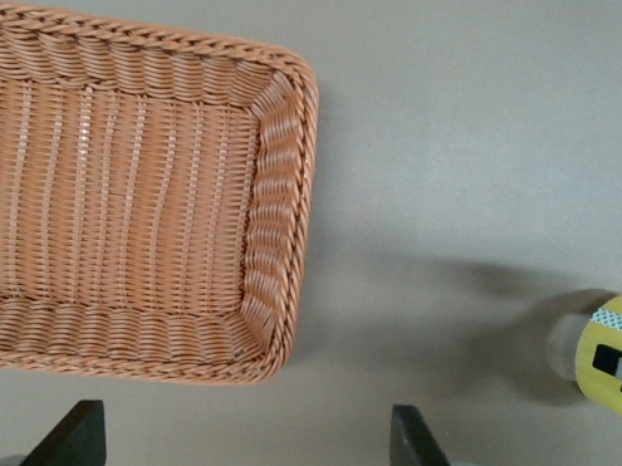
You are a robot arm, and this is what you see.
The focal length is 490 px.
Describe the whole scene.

An empty light-brown woven basket sits on a plain grey surface, partly cut off at the left of the view. A yellow object with a black patch is partly visible at the right edge, with shadows beside it. Two dark gripper fingers show at the bottom.

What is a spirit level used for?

It is used to check whether a surface is perfectly horizontal or vertical.

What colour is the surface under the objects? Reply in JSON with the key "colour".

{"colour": "grey"}

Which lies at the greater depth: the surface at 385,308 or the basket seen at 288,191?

The surface at 385,308

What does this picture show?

It shows an empty woven basket and part of a yellow object on a grey surface, with a gripper's dark fingertips at the bottom edge.

